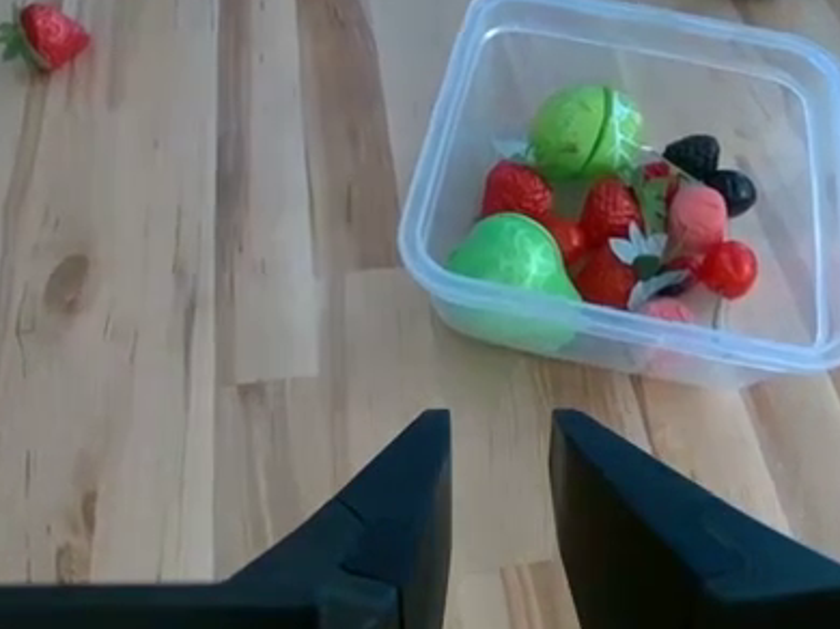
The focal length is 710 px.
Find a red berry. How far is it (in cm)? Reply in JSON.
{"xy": [729, 270], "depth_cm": 30.8}
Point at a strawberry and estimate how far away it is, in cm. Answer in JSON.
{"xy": [39, 37], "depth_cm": 34.9}
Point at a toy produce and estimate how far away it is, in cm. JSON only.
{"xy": [586, 123], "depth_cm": 31.4}
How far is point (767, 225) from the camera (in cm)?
34.4
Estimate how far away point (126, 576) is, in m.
0.248
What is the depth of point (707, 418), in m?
0.294
